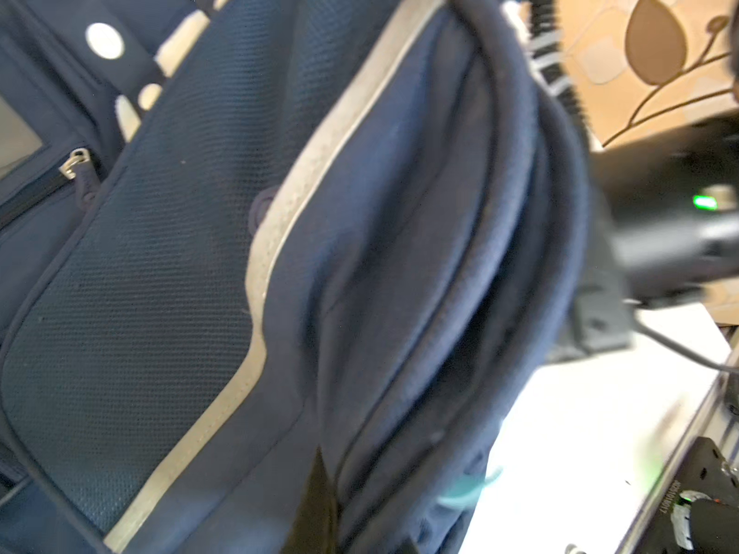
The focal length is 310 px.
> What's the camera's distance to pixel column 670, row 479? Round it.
Approx. 36 cm.
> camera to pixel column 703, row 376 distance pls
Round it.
Approx. 42 cm.
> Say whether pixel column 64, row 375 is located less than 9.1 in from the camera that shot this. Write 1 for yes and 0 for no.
1
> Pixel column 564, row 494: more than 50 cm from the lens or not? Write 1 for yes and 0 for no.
0
